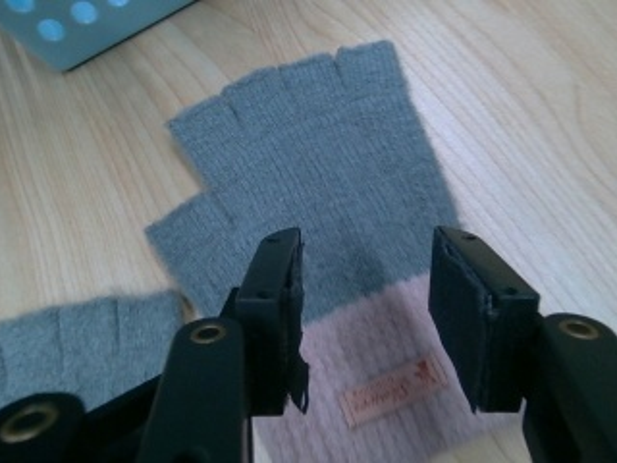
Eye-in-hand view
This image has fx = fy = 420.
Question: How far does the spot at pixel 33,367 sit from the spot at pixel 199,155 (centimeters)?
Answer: 9.5 centimeters.

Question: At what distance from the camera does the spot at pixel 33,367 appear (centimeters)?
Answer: 15.2 centimeters.

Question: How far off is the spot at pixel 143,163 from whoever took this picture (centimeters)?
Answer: 17.7 centimeters.

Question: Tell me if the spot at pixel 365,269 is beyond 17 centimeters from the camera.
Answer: No.

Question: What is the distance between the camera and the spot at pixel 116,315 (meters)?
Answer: 0.154 meters.

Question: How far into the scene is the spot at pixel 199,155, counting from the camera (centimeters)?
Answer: 16.4 centimeters.

